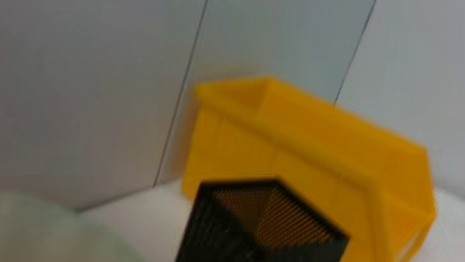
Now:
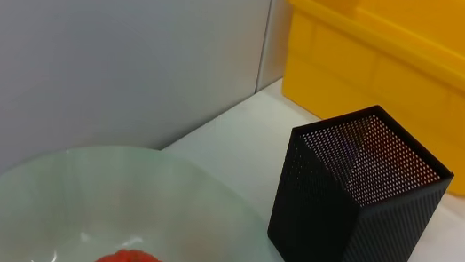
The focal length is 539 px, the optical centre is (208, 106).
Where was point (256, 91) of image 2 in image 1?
[156, 184]
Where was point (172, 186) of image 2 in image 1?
[63, 243]
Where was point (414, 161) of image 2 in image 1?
[313, 227]
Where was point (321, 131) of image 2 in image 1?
[229, 190]
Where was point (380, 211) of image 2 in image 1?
[284, 259]
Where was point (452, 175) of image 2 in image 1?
[348, 235]
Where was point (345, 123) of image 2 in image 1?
[249, 188]
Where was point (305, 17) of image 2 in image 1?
[211, 110]
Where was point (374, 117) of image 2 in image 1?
[276, 188]
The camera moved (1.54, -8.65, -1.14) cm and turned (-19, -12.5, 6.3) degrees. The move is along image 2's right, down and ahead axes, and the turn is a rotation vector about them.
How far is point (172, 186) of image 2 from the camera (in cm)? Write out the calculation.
Same point in image 1: (63, 243)
Lens distortion: small
Corrected for the turn = (63, 243) rotated by (19, 12.5, -6.3) degrees = (192, 67)
Disparity in y = 67 - 186 = -119 px
Pixels from centre = 67 - 106 = -39 px
Depth = (focal length × move down - pixels from centre × move ahead) / disparity = (539 × (-8.65) - (-39) × (-1.14)) / (-119) = (-4662.35 - 44.46) / (-119) = -4706.81 / (-119) = 39.6 cm
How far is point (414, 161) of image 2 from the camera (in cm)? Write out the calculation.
Same point in image 1: (313, 227)
Lens distortion: small
Corrected for the turn = (313, 227) rotated by (19, 12.5, -6.3) degrees = (444, 28)
Disparity in y = 28 - 161 = -133 px
Pixels from centre = 28 - 106 = -78 px
Depth = (focal length × move down - pixels from centre × move ahead) / disparity = (539 × (-8.65) - (-78) × (-1.14)) / (-133) = (-4662.35 - 88.92) / (-133) = -4751.27 / (-133) = 35.7 cm
